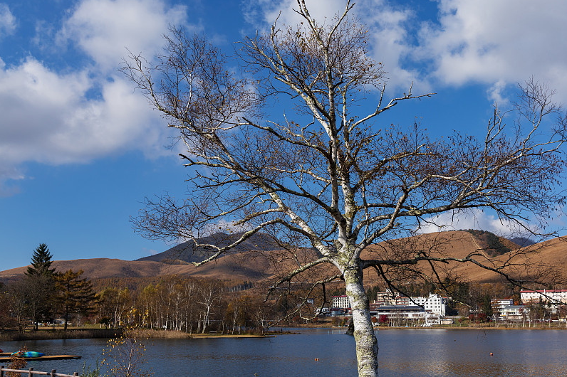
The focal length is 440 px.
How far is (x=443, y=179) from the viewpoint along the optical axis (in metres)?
9.16

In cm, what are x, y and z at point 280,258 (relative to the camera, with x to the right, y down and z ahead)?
(-8, 179, 1117)

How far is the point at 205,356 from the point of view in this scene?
5170 cm

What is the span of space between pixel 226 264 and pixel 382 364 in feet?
130

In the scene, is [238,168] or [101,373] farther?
[101,373]

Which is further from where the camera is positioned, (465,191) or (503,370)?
(503,370)

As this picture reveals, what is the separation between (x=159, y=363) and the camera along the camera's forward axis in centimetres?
4236

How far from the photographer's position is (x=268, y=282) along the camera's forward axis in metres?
10.9

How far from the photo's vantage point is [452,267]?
10.7m

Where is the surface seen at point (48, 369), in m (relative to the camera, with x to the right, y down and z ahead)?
(-17.53, 13.54, 32.73)

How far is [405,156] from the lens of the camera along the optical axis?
29.6 ft

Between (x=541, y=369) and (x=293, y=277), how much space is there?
41938mm

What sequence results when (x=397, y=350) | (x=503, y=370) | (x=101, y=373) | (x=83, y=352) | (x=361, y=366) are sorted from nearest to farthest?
(x=361, y=366), (x=101, y=373), (x=503, y=370), (x=83, y=352), (x=397, y=350)

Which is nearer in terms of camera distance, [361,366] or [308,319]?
[361,366]

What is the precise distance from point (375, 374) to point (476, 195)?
4.17 m

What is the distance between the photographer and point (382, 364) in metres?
45.3

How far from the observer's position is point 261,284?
1085 centimetres

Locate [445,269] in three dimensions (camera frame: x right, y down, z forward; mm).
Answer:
(3829, 1928, 10353)

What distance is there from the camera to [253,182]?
31.1 ft

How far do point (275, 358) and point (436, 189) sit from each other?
46.6 m

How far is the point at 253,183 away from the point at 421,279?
4906 mm

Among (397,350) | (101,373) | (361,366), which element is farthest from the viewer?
(397,350)

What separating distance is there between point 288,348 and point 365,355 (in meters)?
62.5
